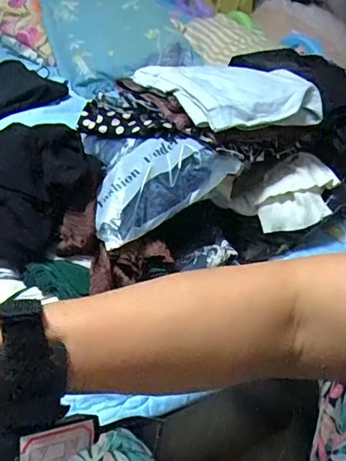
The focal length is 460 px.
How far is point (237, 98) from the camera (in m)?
0.74
